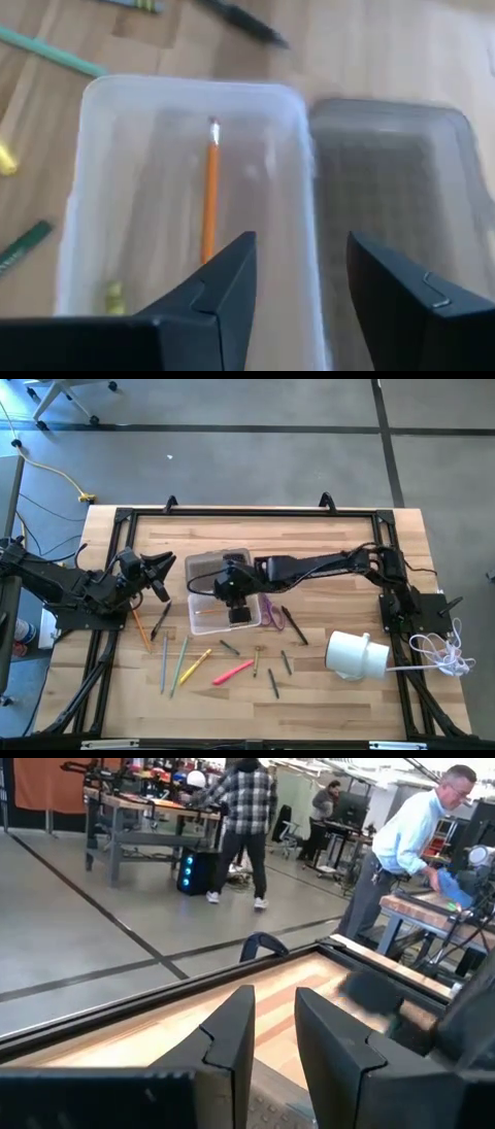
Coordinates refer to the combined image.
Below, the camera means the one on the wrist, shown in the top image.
(1) quick check: the supply box located at <99, 186> or the spot at pixel <406, 351> closer to cam?
Solution: spot at pixel <406, 351>
(2) Tell me the distance from the viewpoint to the orange pencil located at <210, 196>. (Unit: meters) Digits only.
Solution: 0.223
(3) which one closer to camera, the ribbed lid located at <399, 196> or the spot at pixel <73, 183>?
Solution: spot at pixel <73, 183>
(4) For this image, determine the depth of the spot at pixel <97, 37>. (Unit: meters) Digits only.
Solution: 0.239
(5) What distance is the spot at pixel <284, 32> from the camera at, in meters? Digits only.
Solution: 0.270
(6) distance from the orange pencil located at <210, 196> to the supply box located at <99, 186>, in meters? Digits only.
Solution: 0.068
(7) I want to know how far the spot at pixel <270, 136> is from the camera. (Unit: meters) Digits only.
Solution: 0.243
(8) The spot at pixel <315, 247> is how far from the camera, in meters? Digits only.
Solution: 0.224
